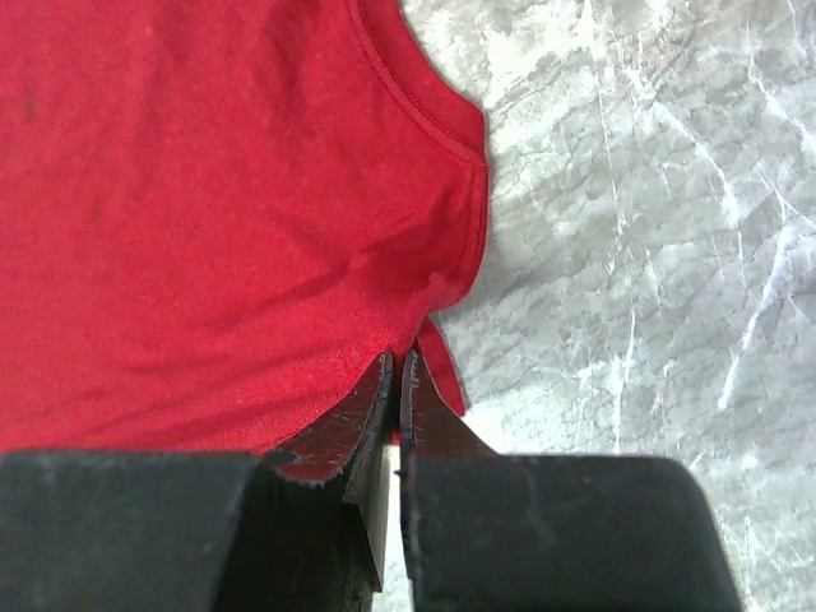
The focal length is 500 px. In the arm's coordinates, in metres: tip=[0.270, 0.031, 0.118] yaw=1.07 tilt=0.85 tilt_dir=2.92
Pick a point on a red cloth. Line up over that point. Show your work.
Red cloth: at (245, 184)
Where the gripper would land: (474, 326)
Error right in the picture ≈ -0.129 m
Error up in the picture ≈ 0.076 m
Picture right, in the arm's axes = (cos(yaw), sin(yaw)) = (cos(1.07), sin(1.07)) = (0.480, 0.877)
Picture up, in the arm's axes = (-sin(yaw), cos(yaw)) = (-0.877, 0.480)
Move = error right × picture right + error up × picture up = -0.129 × (0.480, 0.877) + 0.076 × (-0.877, 0.480) = (-0.129, -0.077) m
New position = tip + move = (0.270, 0.031) + (-0.129, -0.077) = (0.141, -0.046) m
Length of the move = √((-0.129)² + (-0.077)²) = 0.150 m
Lined up before moving (within 0.02 m)? 0.150 ≥ 0.02, so no
